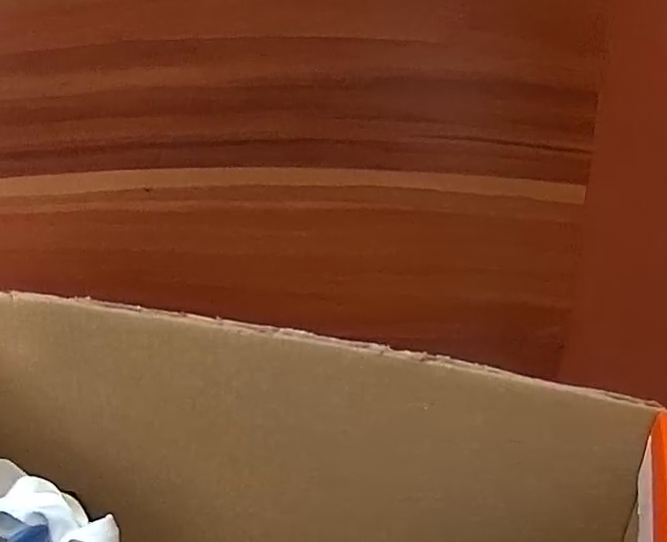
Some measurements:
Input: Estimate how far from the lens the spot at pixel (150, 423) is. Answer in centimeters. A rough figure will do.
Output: About 24 centimeters.
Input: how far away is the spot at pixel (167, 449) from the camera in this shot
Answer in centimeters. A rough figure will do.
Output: Maybe 25 centimeters.
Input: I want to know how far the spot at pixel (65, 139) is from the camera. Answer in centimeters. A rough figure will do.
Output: Around 30 centimeters.
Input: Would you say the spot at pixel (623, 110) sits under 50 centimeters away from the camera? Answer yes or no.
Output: yes
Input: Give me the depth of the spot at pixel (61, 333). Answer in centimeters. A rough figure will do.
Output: The spot at pixel (61, 333) sits about 25 centimeters away.
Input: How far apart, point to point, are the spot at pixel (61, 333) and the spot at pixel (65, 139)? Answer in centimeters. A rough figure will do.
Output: Roughly 10 centimeters.
